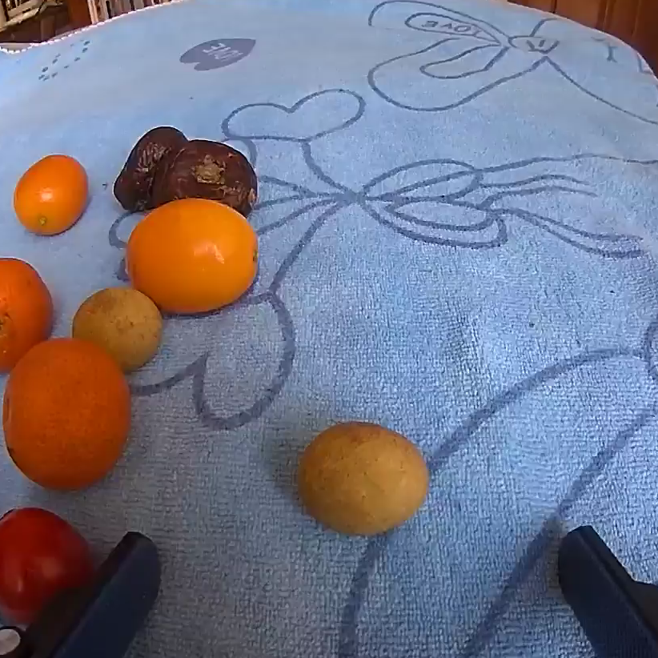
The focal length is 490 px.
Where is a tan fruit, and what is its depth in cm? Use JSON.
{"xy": [362, 476], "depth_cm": 10.0}
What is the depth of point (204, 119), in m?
0.236
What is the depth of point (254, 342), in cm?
14.6
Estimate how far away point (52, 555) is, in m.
0.092
